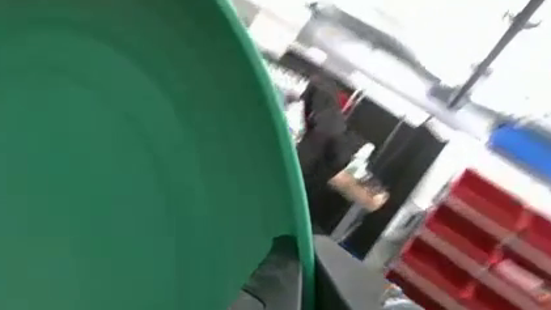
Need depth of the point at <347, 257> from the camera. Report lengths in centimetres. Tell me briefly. 8.9 centimetres, roughly.
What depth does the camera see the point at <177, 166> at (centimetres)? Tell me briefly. Depth: 13.9 centimetres.
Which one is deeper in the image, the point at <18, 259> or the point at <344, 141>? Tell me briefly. Farther: the point at <344, 141>
